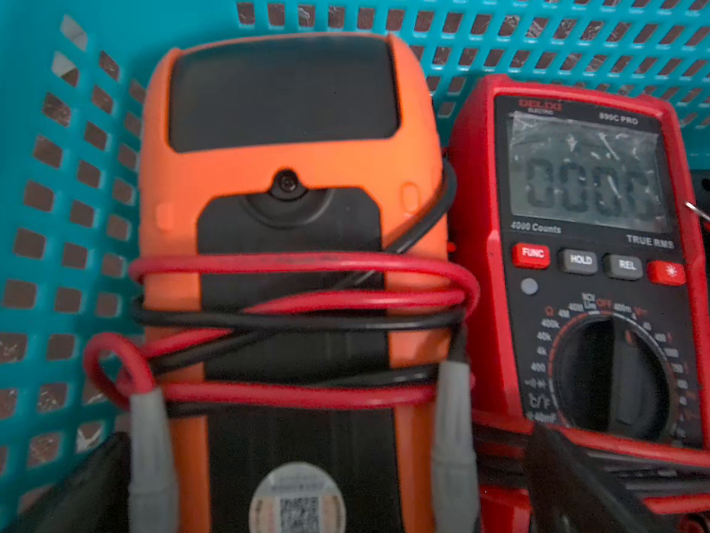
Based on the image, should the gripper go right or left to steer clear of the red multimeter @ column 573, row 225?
Left.
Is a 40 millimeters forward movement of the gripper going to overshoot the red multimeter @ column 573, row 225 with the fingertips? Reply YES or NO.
NO.
